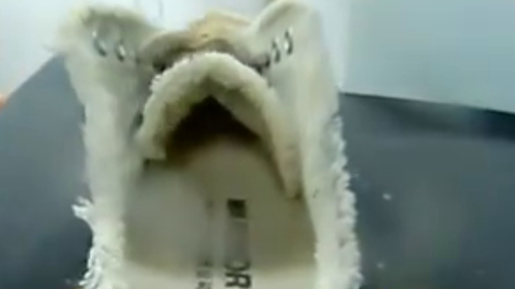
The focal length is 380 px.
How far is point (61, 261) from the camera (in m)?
0.150
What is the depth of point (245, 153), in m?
0.165
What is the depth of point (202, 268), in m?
0.115
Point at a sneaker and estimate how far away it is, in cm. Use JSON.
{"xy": [218, 281], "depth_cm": 11.1}
